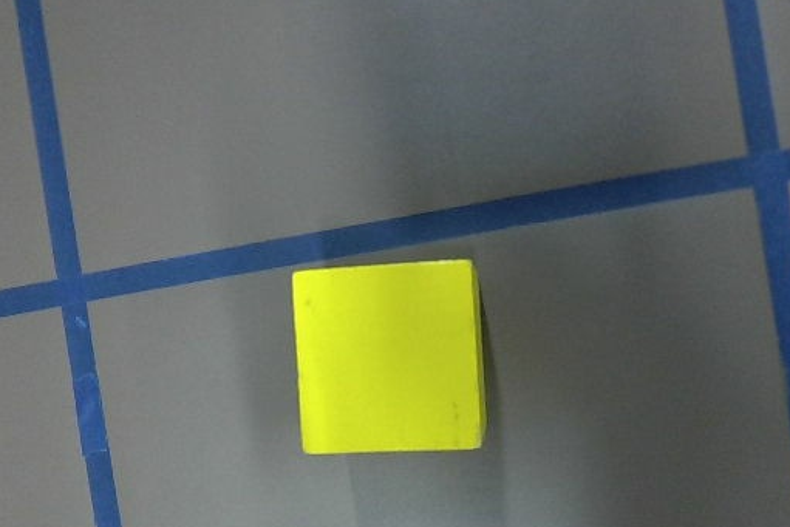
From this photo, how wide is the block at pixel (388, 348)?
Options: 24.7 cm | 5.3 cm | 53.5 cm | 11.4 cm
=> 5.3 cm
